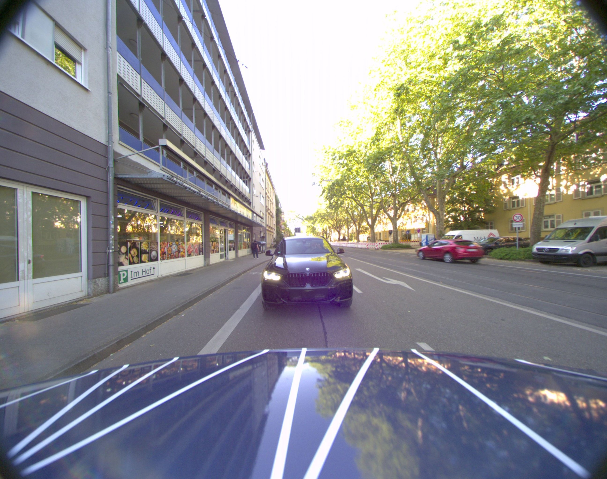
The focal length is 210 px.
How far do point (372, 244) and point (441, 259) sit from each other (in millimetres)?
25344

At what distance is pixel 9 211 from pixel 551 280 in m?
15.0

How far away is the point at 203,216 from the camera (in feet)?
38.6

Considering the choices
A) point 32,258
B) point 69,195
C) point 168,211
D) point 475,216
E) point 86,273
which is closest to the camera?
point 32,258

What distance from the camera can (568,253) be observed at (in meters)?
10.9

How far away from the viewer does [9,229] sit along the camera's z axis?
12.5 feet

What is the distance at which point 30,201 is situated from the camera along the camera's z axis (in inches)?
164

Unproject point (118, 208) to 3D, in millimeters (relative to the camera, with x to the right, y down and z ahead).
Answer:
(-5405, -955, 6194)

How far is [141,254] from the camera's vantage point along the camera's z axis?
7.04 meters

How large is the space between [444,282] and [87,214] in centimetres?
1082

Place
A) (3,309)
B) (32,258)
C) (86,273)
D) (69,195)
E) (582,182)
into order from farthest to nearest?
(582,182) → (86,273) → (69,195) → (32,258) → (3,309)

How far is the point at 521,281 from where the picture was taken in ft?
25.9

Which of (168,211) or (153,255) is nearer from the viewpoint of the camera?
(153,255)

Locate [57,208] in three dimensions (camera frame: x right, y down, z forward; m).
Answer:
(-5.35, -0.72, 4.61)

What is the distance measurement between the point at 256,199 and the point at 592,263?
1084 inches

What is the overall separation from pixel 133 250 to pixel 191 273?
3720 mm

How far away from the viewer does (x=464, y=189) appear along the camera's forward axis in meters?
31.8

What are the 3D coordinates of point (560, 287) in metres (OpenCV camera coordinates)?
(8.09, 1.44, 6.74)

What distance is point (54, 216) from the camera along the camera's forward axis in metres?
4.58

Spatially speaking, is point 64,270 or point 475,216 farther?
point 475,216

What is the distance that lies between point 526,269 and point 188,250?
55.0 ft

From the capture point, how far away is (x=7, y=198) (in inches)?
150

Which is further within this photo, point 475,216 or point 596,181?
point 475,216
